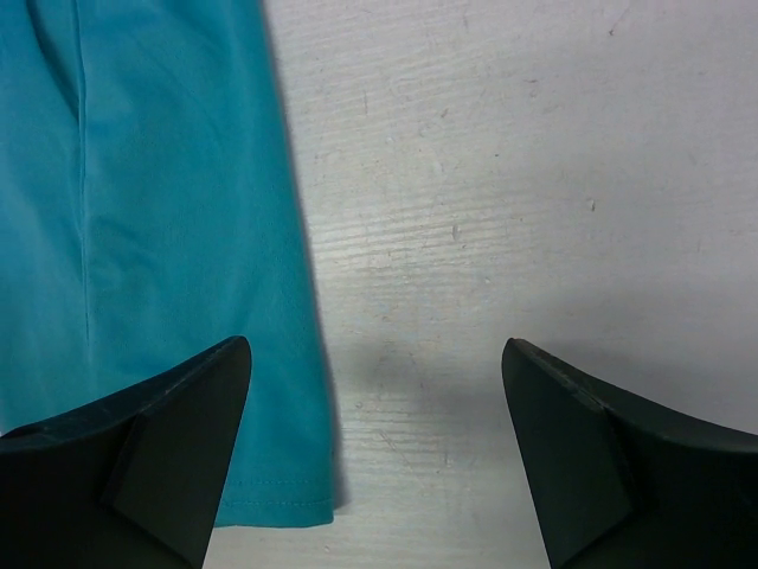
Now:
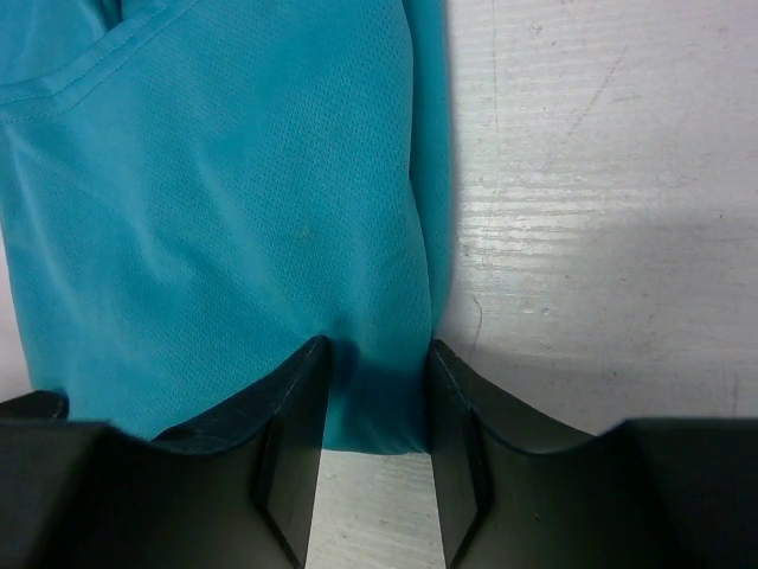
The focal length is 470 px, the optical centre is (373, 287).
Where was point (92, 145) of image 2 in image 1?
out of view
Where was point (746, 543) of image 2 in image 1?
on the gripper
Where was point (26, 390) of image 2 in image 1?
out of view
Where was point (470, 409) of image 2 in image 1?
on the gripper
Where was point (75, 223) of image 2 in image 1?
out of view
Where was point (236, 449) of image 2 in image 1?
on the gripper
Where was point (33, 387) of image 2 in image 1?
out of view
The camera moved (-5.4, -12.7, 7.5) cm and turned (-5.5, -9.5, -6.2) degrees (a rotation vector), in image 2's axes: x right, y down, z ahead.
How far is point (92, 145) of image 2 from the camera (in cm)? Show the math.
In image 1: out of view, so can't triangulate
Depth by eye ~ 19.3 cm
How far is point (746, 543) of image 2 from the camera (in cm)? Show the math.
In image 1: it moves with the camera, so can't triangulate
Depth by eye ~ 2.8 cm
